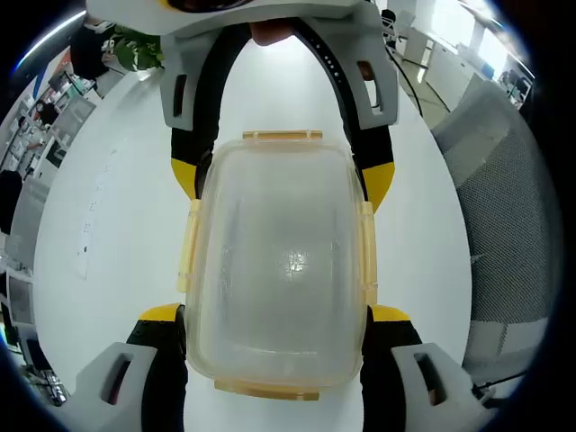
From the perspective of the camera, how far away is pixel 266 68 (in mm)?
314

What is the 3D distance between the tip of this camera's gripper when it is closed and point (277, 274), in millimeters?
39

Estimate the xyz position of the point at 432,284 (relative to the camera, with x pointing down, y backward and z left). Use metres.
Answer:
(0.072, -0.150, -0.163)

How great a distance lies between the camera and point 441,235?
0.167 meters

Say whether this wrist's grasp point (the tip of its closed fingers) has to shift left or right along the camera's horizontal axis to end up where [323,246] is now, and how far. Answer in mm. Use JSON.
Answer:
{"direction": "right", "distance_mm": 39}

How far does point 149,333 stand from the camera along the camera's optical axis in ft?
0.197

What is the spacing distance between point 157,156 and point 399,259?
36.2 centimetres

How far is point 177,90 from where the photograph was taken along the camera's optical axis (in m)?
0.074

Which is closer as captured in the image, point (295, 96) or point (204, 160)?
point (204, 160)

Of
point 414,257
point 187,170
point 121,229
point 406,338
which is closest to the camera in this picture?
point 406,338

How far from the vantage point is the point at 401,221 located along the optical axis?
0.179 metres

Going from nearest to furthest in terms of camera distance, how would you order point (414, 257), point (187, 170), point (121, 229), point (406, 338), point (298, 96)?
point (406, 338)
point (187, 170)
point (414, 257)
point (121, 229)
point (298, 96)

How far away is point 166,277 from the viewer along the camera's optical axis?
179mm

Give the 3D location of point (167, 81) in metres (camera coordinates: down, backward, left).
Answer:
(-0.075, -0.070, 0.063)

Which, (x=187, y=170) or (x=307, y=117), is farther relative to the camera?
(x=307, y=117)

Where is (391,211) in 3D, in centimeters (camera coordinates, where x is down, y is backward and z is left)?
(-0.8, -18.5, -12.0)

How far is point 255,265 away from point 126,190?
25.7 centimetres

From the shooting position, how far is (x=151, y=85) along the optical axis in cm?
39.2

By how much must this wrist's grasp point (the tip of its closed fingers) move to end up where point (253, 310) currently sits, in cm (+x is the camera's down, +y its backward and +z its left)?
(3.1, -3.1, 2.4)

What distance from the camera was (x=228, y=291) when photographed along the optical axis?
158 millimetres

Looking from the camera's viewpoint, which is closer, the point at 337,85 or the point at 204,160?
the point at 337,85

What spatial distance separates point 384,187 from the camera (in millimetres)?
103

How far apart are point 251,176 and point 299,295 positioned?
0.393 feet

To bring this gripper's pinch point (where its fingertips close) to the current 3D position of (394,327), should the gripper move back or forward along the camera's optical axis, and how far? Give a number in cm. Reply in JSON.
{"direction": "back", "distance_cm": 5.4}

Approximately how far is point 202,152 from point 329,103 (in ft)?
0.781

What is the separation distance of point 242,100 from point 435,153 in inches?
12.72

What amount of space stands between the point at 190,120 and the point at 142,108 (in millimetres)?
459
